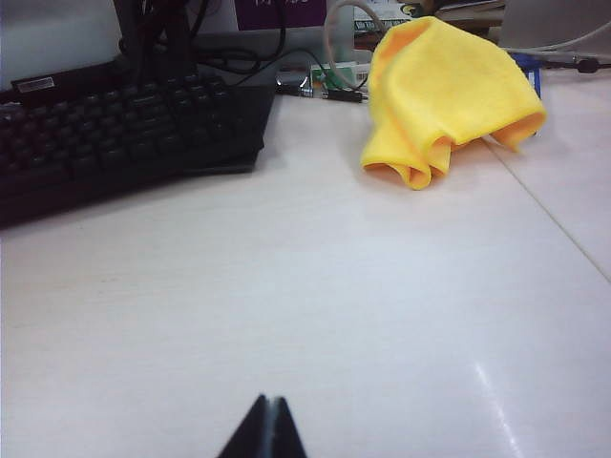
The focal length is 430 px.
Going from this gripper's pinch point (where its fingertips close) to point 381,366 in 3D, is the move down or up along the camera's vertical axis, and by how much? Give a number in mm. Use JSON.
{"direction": "down", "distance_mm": 38}

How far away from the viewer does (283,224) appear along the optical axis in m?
0.35

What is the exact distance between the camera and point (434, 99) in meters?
0.39

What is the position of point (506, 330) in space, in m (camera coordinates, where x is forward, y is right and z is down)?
(0.256, 0.114, 0.059)

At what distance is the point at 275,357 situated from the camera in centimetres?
25.0

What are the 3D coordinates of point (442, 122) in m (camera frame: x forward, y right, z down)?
(0.382, 0.113, -0.095)

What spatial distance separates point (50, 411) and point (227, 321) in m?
0.10

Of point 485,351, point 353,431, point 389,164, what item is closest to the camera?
point 353,431

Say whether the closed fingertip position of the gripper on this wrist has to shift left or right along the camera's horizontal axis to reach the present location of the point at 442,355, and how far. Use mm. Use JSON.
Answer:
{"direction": "right", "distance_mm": 82}

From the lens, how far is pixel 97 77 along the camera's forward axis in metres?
0.52

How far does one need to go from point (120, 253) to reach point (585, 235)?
34.7 centimetres

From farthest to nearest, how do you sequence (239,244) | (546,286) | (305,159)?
1. (305,159)
2. (239,244)
3. (546,286)

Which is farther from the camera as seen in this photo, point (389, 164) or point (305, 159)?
point (305, 159)

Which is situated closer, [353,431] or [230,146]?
[353,431]

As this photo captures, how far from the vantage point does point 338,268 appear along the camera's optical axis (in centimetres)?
30.6

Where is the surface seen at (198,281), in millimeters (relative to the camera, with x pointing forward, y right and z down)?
(303, -81, 36)

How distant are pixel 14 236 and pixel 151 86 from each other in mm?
197

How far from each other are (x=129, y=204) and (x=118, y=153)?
45 mm

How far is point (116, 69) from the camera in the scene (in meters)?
0.52

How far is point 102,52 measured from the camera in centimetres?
55.3

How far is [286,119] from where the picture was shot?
0.51m

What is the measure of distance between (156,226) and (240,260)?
8.9cm

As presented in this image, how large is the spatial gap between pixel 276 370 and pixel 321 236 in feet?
0.40

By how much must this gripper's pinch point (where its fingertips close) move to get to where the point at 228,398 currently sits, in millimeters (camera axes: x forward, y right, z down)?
(136, -36, 52)

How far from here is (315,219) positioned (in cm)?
35.3

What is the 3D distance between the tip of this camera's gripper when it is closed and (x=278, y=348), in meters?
0.16

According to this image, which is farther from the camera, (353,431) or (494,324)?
(494,324)
